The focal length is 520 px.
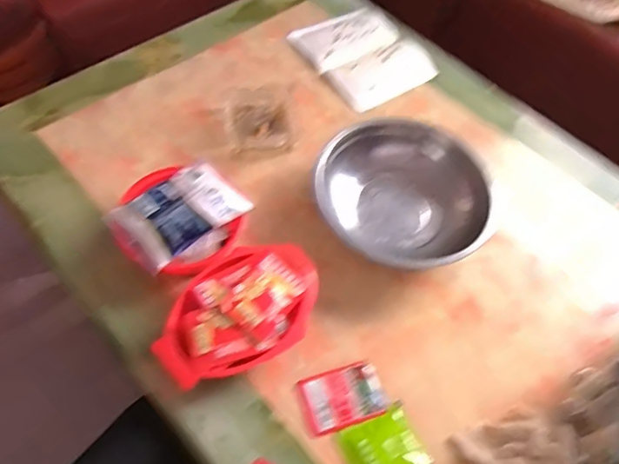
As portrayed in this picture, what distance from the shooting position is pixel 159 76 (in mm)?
953

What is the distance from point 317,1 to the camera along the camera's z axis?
112.8cm

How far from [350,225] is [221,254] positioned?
200 millimetres

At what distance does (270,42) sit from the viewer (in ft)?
3.358

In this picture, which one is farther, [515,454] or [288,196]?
[288,196]

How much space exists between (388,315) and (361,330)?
0.151ft

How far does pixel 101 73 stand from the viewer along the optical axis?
0.940 metres

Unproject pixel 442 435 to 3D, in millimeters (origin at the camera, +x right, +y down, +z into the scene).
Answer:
(160, 246, 631)

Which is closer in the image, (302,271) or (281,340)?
(281,340)

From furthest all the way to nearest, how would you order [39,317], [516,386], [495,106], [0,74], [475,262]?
[39,317] → [0,74] → [495,106] → [475,262] → [516,386]

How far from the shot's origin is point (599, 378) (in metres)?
0.576

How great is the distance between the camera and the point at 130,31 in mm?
1341

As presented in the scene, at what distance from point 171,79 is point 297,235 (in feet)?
1.328

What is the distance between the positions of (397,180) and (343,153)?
0.325 feet

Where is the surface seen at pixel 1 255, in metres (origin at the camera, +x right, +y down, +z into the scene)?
(-0.876, 0.066, 1.485)

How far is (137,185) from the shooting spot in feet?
2.472

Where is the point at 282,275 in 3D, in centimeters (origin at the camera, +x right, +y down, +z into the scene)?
(-3.5, 5.7, 67.7)

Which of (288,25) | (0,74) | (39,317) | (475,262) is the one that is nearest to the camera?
(475,262)

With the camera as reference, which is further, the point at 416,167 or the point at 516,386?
the point at 416,167

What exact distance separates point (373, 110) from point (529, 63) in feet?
2.511

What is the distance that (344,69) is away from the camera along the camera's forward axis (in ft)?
3.200

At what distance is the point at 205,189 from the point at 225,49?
412 mm

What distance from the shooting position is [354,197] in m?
0.802
